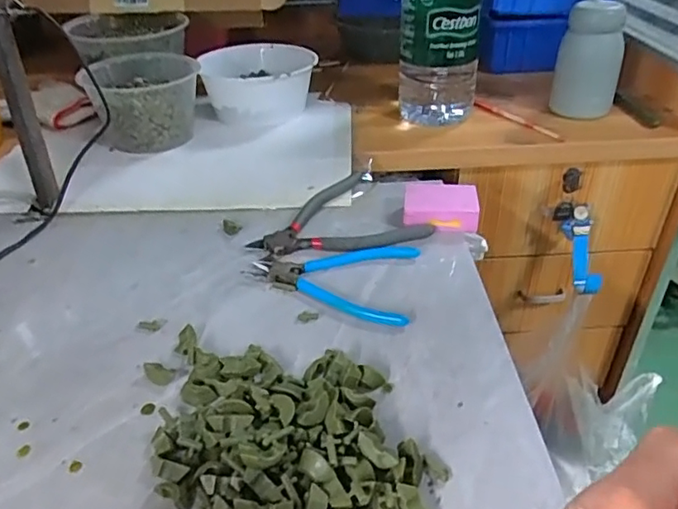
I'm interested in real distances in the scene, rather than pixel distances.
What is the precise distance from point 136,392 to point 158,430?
1.93 inches

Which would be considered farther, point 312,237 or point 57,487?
point 312,237

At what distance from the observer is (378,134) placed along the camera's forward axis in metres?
0.739

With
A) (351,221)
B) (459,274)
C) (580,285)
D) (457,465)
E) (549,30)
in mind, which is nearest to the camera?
(457,465)

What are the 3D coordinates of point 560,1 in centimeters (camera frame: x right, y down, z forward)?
(38.5, -44.1, 97.2)

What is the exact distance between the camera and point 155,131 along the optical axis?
0.691 meters

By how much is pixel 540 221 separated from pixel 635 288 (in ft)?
0.691

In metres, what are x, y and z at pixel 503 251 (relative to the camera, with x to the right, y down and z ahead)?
(0.237, -0.004, 0.806)

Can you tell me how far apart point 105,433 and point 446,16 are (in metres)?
0.588

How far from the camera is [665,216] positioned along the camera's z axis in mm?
780

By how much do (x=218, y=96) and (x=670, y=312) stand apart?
133.8cm

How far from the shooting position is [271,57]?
0.854m

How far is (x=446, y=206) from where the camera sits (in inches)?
21.40

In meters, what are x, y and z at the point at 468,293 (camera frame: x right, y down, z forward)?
(0.111, 0.034, 0.477)

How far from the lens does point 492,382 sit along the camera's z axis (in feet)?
1.293

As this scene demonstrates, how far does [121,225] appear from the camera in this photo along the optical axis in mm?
603

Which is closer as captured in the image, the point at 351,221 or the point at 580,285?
the point at 351,221

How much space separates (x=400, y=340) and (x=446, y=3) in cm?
45.2

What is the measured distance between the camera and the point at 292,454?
33.4cm

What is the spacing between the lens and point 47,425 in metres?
0.379

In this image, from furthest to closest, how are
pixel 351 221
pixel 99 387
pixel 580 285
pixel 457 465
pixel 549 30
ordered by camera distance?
pixel 549 30 → pixel 580 285 → pixel 351 221 → pixel 99 387 → pixel 457 465

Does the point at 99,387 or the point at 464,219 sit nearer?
the point at 99,387

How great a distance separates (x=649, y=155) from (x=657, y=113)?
3.82 inches
